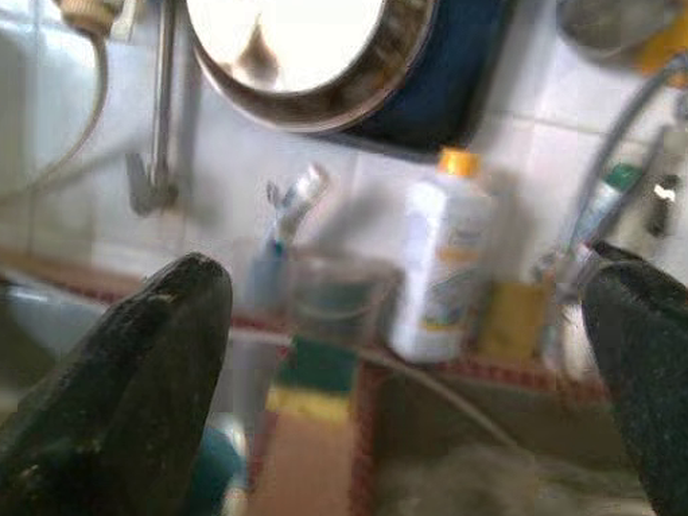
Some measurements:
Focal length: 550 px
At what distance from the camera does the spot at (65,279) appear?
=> It's about 64.8 centimeters away.
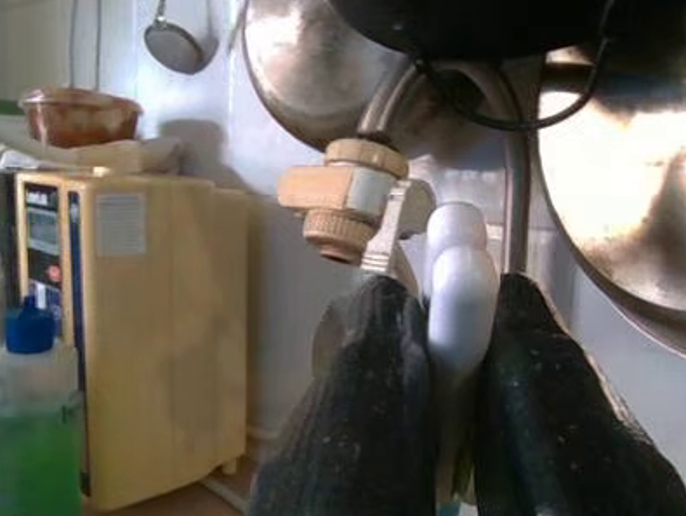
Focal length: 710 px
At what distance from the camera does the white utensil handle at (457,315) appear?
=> It's about 7.7 centimeters away.
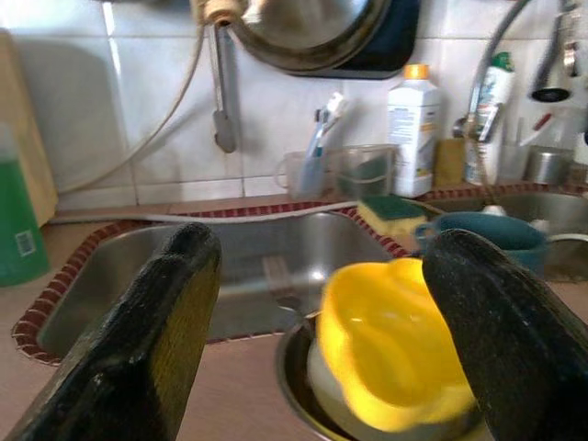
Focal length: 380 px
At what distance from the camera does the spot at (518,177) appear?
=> It's about 77.3 centimeters away.
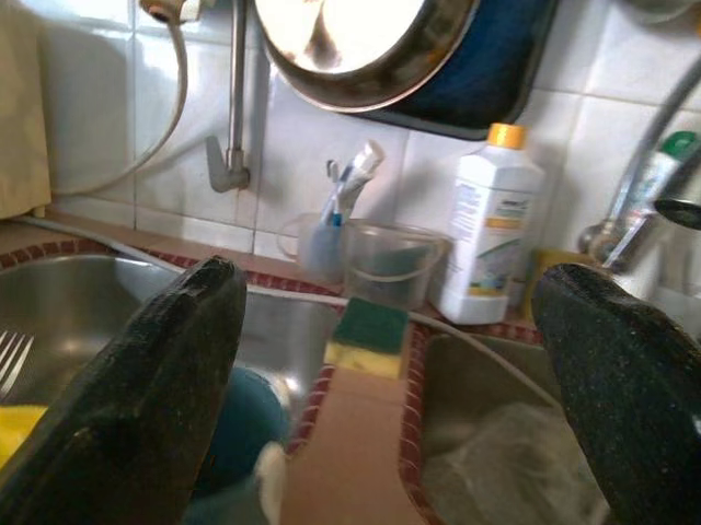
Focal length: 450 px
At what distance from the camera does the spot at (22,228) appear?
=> It's about 60.2 centimeters away.
